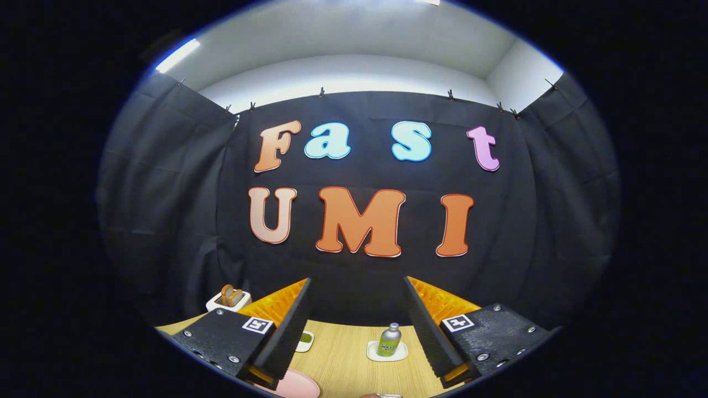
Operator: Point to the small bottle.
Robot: (389, 339)
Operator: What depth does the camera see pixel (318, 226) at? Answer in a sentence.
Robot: As far as I can tell, pixel (318, 226) is 29.8 inches from the camera.
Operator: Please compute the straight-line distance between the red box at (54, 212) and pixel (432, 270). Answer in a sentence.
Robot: I can't spot any red box.
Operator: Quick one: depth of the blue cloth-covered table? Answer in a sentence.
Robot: This image doesn't seem to have a blue cloth-covered table in it.
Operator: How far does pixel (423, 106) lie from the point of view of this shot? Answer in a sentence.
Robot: From the lens, pixel (423, 106) is about 29.2 inches away.
